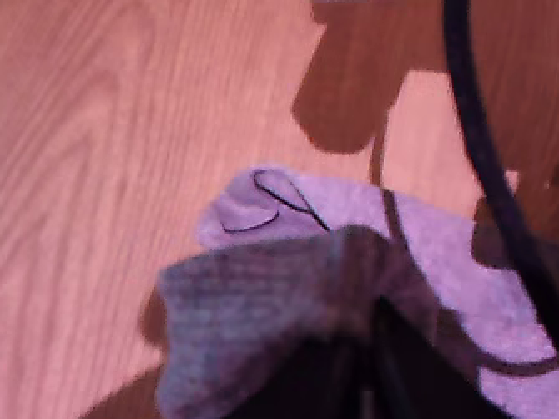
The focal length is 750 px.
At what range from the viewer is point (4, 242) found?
29.3 centimetres

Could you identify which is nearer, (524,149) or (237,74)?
(524,149)

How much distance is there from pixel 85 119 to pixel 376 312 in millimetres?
215

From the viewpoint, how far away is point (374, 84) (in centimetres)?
28.7

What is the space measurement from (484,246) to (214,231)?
0.306 feet

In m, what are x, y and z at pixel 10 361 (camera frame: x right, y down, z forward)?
(-0.091, 0.052, 0.272)

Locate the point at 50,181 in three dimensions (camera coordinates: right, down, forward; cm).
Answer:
(-8.8, -1.1, 30.0)

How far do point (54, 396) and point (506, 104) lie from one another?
18.7 cm

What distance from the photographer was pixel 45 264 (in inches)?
11.22

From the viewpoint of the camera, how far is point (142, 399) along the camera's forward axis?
0.255 meters

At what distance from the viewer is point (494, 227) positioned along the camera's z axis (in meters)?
0.248

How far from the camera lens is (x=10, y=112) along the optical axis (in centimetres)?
32.0

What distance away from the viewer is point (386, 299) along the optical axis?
0.131m

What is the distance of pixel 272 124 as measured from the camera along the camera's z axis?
290 mm

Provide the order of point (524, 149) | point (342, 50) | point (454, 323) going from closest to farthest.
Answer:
point (454, 323) → point (524, 149) → point (342, 50)

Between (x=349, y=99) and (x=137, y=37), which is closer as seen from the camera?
(x=349, y=99)

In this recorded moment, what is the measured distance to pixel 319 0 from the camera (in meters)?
0.311

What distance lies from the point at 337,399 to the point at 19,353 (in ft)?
0.651

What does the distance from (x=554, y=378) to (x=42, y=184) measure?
19.9 centimetres

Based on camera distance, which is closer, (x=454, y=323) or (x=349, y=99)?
(x=454, y=323)

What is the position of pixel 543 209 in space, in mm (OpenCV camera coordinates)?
(90, 0, 252)

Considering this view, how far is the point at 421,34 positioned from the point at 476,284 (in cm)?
11.0

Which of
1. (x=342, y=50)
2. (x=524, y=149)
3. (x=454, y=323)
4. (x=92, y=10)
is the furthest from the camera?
(x=92, y=10)
